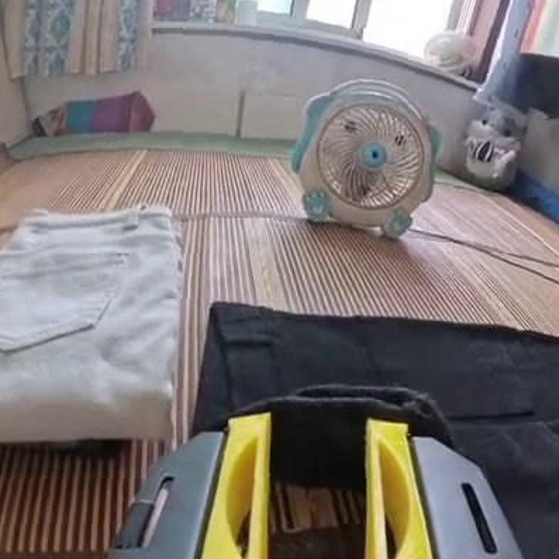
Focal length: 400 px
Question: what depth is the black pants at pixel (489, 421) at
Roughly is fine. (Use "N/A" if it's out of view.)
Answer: ~45 centimetres

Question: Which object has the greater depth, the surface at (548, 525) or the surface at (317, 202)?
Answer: the surface at (317, 202)

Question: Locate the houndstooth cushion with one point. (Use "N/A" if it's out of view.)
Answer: N/A

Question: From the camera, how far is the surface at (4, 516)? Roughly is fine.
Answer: ~29 centimetres

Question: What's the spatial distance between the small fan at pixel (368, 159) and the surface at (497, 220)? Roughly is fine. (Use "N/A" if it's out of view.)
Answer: ~77 centimetres

